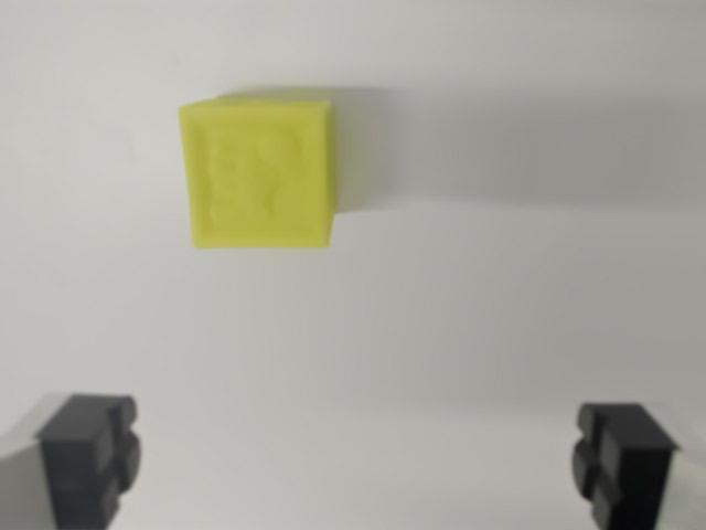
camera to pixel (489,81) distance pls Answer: around 24.7 cm
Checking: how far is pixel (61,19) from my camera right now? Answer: around 24.1 cm
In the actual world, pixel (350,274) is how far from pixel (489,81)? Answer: around 10.9 cm
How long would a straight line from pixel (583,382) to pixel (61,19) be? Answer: around 30.0 cm
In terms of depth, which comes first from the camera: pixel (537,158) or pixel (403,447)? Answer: pixel (537,158)
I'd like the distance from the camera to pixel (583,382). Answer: around 29.2 cm
